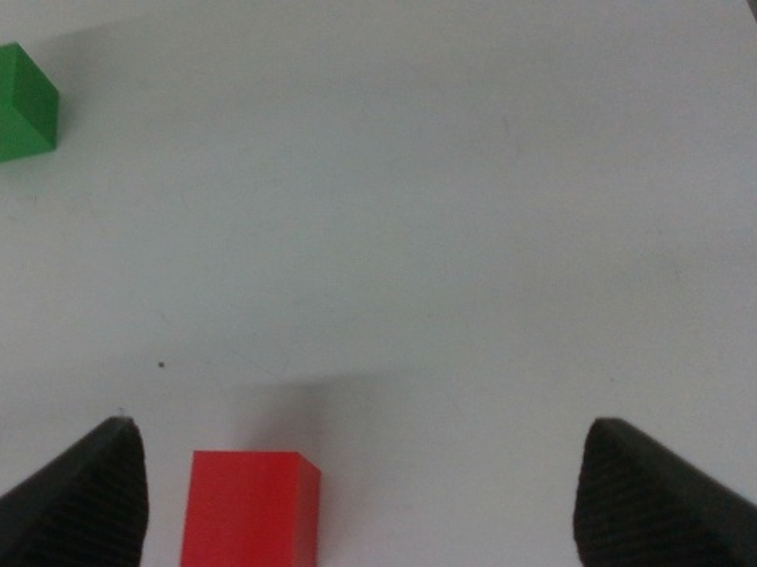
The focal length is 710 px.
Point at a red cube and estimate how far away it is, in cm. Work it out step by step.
Location: (253, 489)
Edges: (187, 508), (317, 510)
Span in the image = sqrt((317 - 187)**2 + (510 - 508)**2) = 130 px
Actual span ~ 6.0 cm
Distance = focal length * actual span / span in the image = 710 * 6.0 / 130 = 32.8 cm
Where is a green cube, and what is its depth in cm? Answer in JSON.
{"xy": [0, 95], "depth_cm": 43.6}
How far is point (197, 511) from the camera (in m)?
0.303
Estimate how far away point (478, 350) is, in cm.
36.1
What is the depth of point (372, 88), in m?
0.446
